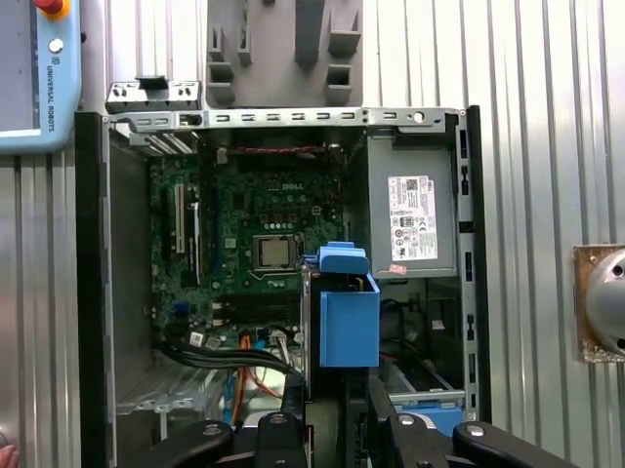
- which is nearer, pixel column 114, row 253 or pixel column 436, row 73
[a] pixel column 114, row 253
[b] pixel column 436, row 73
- [a] pixel column 114, row 253
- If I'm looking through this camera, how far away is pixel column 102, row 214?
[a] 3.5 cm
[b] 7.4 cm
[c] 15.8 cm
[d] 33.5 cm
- [d] 33.5 cm
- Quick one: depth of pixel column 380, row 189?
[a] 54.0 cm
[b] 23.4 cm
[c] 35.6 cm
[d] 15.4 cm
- [c] 35.6 cm
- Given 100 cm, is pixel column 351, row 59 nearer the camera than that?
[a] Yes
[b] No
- [a] Yes
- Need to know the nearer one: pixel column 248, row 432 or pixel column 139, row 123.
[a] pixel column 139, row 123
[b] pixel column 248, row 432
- [b] pixel column 248, row 432
